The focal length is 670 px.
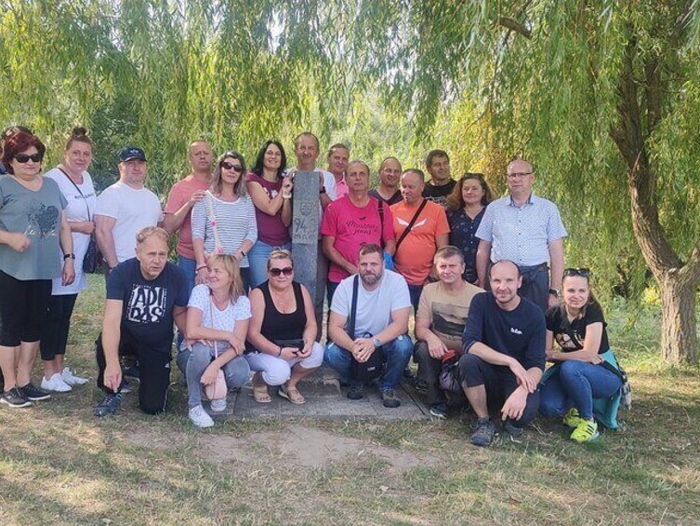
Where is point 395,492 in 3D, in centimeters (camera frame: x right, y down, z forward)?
(23, 116, 339)

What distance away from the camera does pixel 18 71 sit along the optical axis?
18.4 feet

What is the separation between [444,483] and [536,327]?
125 centimetres

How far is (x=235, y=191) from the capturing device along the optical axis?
192 inches

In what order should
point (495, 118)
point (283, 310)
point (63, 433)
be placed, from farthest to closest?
point (495, 118) → point (283, 310) → point (63, 433)

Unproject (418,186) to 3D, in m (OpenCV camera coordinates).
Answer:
(0.53, -0.59, 5.18)

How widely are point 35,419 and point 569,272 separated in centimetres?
355

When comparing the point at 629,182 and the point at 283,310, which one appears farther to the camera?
the point at 629,182

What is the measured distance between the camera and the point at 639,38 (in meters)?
5.16

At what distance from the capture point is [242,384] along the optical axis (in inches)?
178

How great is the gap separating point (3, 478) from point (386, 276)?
2671 mm

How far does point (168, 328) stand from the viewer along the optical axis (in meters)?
4.40

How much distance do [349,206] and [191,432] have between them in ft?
6.83

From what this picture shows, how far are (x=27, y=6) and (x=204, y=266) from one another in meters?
2.81

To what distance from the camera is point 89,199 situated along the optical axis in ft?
15.6

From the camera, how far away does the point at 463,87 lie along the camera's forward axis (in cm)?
589

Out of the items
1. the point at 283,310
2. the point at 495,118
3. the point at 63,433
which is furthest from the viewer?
the point at 495,118

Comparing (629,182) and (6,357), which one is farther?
(629,182)

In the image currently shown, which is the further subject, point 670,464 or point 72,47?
point 72,47

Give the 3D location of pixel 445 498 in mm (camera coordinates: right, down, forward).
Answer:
(472, 1160, 3327)

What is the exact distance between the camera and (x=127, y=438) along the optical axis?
3.95 m

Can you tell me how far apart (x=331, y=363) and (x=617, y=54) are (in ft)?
9.76

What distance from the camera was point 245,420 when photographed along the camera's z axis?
432 centimetres
